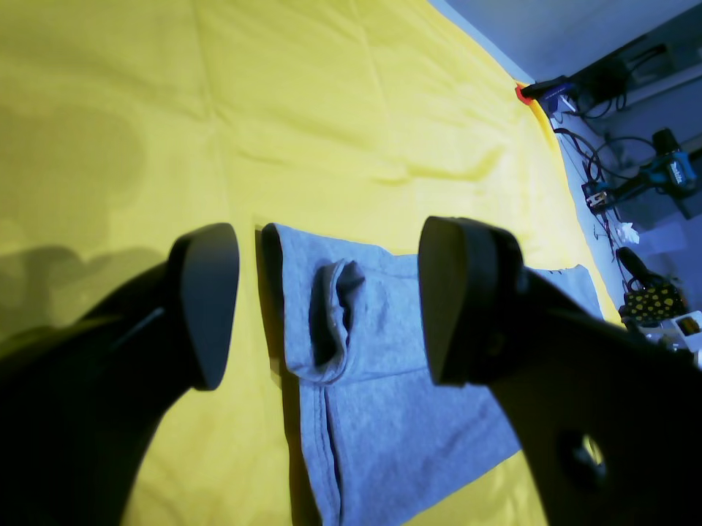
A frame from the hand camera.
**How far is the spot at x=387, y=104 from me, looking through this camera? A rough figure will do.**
43 centimeters

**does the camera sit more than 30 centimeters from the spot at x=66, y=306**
no

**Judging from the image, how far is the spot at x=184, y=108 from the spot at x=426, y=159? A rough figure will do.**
28 centimeters

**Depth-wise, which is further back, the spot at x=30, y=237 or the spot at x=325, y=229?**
the spot at x=325, y=229

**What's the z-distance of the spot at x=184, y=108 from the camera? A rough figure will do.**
25 centimeters

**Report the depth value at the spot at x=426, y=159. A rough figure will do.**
46 centimeters

